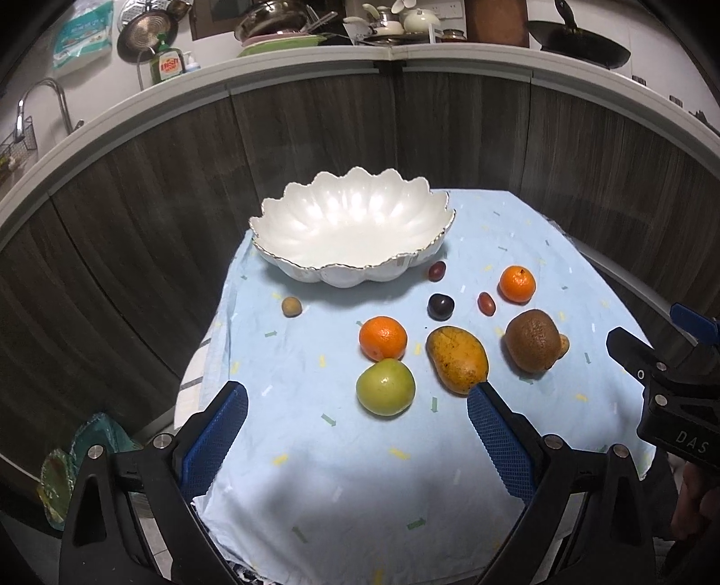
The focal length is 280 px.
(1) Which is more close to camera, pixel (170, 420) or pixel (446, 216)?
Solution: Pixel (446, 216)
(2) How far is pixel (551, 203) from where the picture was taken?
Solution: Roughly 18.0 inches
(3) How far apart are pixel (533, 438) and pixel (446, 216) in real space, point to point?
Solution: Roughly 12.8 inches
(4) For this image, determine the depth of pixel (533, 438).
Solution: Roughly 2.6 inches
